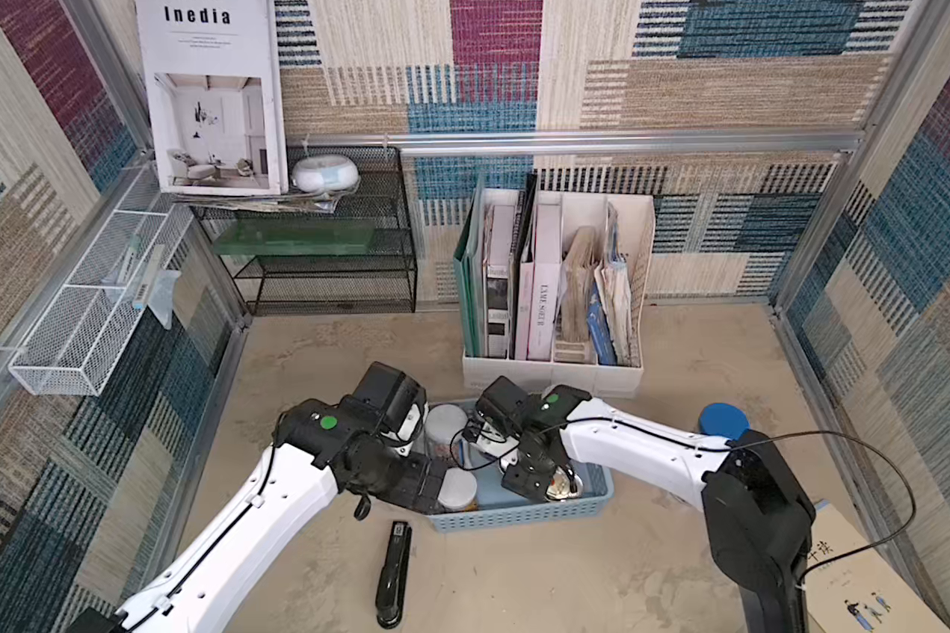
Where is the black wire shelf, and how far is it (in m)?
(338, 237), 1.048 m
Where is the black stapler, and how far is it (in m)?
(392, 589), 0.819 m
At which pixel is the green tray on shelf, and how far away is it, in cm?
(318, 237), 104.1 cm
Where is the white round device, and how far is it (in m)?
(320, 173), 0.876 m
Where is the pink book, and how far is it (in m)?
(539, 297), 0.977 m
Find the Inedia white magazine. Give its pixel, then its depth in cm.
(211, 51), 77.4 cm
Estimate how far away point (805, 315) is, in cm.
119.5
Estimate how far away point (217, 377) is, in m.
1.181
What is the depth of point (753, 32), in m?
0.846
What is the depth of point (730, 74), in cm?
89.6
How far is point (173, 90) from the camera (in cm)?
78.3
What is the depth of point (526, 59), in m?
0.870
